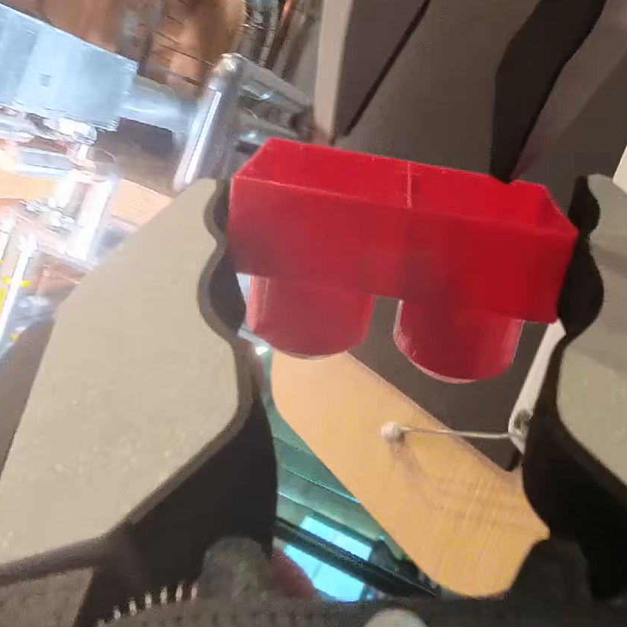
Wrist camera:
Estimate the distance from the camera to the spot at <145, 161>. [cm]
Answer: 366.7
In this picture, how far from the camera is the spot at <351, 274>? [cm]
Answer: 11.0
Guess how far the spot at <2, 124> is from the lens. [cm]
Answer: 240.3
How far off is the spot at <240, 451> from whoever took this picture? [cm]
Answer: 7.5
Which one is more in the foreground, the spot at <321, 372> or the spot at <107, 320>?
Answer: spot at <107, 320>
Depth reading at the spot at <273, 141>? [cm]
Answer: 12.1
